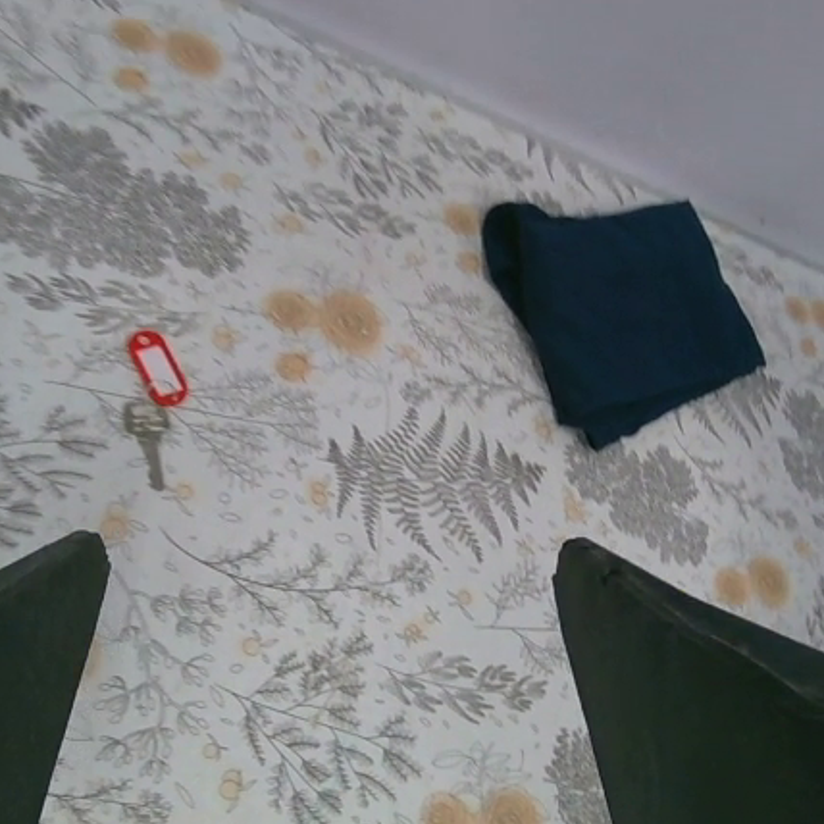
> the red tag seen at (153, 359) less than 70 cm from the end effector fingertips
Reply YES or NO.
YES
